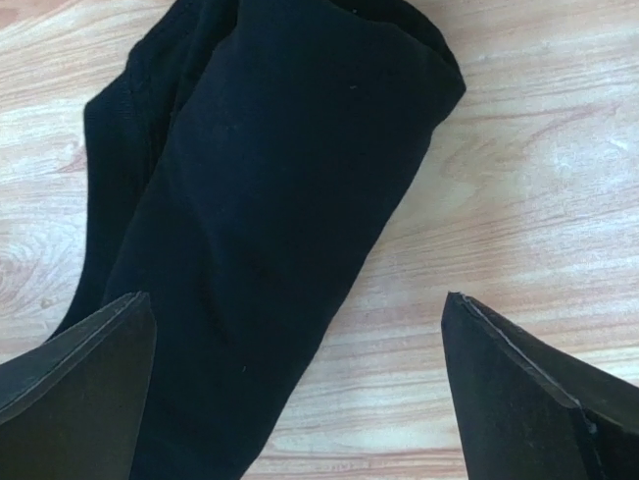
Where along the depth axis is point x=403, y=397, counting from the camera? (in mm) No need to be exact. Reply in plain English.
The camera sees point x=403, y=397 at a depth of 243 millimetres.

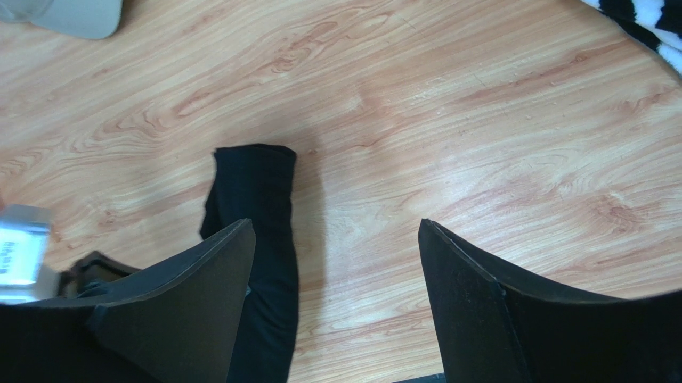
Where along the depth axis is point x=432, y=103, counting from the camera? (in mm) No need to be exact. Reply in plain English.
The camera sees point x=432, y=103 at a depth of 336 millimetres.

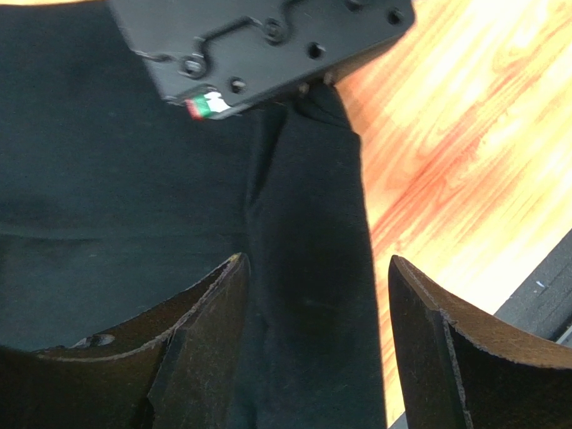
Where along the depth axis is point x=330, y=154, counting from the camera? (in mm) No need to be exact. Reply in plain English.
The camera sees point x=330, y=154 at a depth of 186 millimetres.

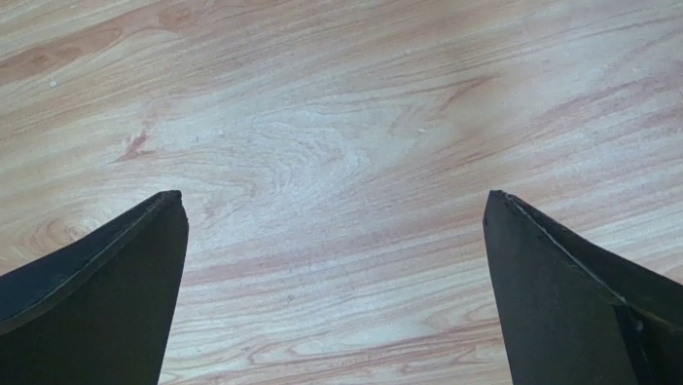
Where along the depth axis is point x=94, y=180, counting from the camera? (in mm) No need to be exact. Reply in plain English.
The camera sees point x=94, y=180 at a depth of 350 millimetres.

